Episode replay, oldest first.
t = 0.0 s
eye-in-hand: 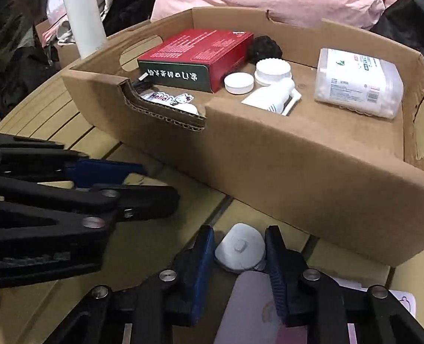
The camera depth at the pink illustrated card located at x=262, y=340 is 7.8 cm.
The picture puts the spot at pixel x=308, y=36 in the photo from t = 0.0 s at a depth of 21.1 cm.
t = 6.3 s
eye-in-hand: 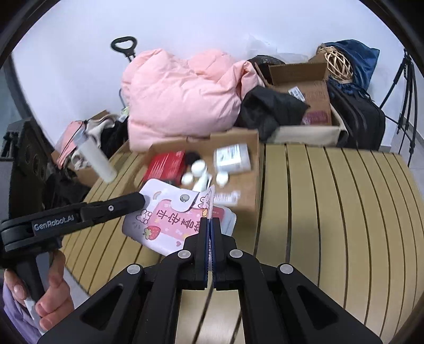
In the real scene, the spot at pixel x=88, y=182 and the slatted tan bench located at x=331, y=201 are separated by 111.5 cm, point to point.
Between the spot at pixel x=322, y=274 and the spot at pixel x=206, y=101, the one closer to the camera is the spot at pixel x=322, y=274.
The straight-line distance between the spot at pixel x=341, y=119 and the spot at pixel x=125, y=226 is 62.2 cm.
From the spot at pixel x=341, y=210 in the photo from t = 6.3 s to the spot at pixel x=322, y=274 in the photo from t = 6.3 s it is 13.4 cm.
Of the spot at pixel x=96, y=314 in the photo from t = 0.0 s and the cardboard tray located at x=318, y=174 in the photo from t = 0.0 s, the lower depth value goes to the spot at pixel x=96, y=314 in the photo from t = 0.0 s.
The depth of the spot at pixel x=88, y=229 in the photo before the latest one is 6.6 cm.
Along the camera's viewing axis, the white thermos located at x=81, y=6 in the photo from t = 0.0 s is 28.1 cm out.
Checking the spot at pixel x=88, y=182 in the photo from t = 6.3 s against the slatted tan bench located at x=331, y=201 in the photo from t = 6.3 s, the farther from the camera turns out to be the spot at pixel x=88, y=182 in the photo from t = 6.3 s.
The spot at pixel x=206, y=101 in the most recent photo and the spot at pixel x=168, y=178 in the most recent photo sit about 22.6 cm from each other.
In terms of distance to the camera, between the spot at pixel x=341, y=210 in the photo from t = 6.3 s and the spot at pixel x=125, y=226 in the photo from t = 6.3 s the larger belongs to the spot at pixel x=341, y=210 in the photo from t = 6.3 s.
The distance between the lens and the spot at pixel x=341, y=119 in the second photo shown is 37.6 cm.
